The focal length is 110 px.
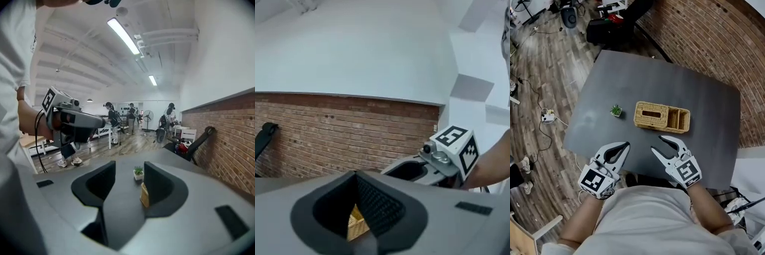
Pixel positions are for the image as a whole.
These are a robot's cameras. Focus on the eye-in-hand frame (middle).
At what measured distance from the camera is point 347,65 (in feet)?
3.223

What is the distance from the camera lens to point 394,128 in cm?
114.6

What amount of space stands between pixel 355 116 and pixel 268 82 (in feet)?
4.389

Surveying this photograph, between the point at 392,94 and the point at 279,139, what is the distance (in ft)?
4.953

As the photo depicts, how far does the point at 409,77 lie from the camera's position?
99.9cm

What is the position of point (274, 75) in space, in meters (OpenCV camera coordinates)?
(-1.390, -0.673, 0.958)

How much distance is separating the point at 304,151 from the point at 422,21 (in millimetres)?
2063

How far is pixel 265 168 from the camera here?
1116 millimetres

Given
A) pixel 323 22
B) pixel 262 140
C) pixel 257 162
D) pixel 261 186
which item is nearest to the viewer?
pixel 261 186

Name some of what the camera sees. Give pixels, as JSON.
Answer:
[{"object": "box", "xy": [355, 221]}]

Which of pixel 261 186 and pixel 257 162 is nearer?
pixel 261 186

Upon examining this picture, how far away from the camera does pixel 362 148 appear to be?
3.749 ft

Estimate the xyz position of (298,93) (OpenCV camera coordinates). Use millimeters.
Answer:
(-943, -382, 1031)

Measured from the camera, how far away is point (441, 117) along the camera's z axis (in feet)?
3.630

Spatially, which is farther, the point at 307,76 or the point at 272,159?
the point at 272,159

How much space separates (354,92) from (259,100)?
1.659 m

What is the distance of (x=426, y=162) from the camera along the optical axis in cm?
23.9

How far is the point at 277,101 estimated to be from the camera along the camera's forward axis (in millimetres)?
1097
